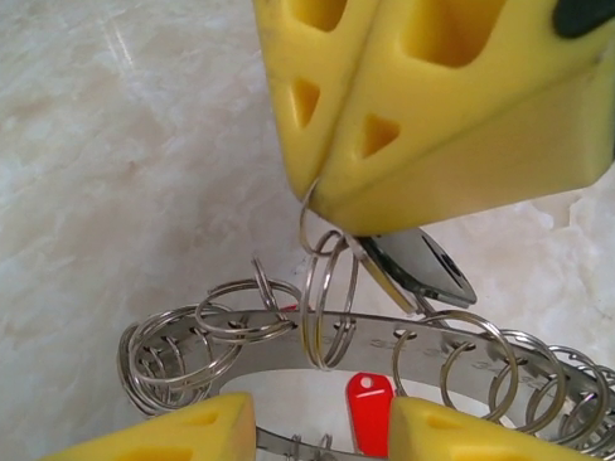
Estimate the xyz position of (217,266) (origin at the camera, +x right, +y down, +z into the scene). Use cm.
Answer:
(-5.4, 2.2, 29.7)

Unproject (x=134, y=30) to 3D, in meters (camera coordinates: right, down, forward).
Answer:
(-0.166, -0.192, 0.480)

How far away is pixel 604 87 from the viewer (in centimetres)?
4.8

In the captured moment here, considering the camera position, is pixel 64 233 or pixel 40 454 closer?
pixel 40 454

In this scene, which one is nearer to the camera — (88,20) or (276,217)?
(276,217)

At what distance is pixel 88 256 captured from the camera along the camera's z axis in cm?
31.1

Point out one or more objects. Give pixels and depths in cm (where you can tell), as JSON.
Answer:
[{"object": "red-headed key", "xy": [368, 404], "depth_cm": 23.5}, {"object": "keyring", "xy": [427, 341]}, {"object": "black-headed key", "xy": [420, 266]}]

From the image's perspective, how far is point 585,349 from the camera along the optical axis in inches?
9.59

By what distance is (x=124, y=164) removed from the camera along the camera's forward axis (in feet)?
1.188

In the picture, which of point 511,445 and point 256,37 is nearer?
point 511,445

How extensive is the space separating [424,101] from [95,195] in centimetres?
33.0

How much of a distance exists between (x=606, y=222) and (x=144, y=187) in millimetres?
298

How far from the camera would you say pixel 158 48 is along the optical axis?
1.498ft

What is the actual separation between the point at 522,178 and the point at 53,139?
1.311 ft

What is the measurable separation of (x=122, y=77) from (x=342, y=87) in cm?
42.2

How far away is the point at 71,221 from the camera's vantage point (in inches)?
13.03

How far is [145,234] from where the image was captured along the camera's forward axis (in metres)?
0.318

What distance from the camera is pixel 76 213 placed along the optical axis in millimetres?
335
